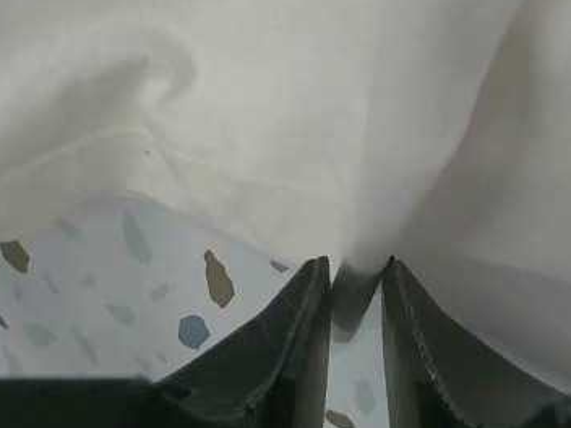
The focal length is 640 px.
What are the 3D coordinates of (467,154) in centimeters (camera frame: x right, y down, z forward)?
(4.5, -1.5, 15.3)

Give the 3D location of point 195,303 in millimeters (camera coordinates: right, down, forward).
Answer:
(-30, 31, 224)

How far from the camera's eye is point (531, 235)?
0.149 meters

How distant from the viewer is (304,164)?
0.549 ft

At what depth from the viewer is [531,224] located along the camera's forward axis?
0.148 m

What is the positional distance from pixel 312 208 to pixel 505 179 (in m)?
0.051

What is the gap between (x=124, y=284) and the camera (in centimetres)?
24.2

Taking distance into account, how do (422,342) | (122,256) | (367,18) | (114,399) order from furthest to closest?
(122,256) → (367,18) → (422,342) → (114,399)

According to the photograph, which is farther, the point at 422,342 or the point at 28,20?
the point at 28,20

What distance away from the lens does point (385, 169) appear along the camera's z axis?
0.458 feet

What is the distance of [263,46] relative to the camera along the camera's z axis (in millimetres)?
165

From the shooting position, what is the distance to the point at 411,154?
0.446ft

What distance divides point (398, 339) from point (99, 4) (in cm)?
11.1

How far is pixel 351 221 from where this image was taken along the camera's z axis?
15.3cm

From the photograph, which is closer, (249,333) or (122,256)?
(249,333)

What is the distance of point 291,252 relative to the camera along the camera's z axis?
182 mm

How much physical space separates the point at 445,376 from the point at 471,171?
3.32 inches

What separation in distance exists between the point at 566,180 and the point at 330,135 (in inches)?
2.31

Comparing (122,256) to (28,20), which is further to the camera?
(122,256)

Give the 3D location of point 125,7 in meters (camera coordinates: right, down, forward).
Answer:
(-0.040, -0.052, 0.164)

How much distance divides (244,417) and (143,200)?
165mm

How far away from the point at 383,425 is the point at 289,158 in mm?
87

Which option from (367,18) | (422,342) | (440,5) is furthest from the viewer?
(367,18)
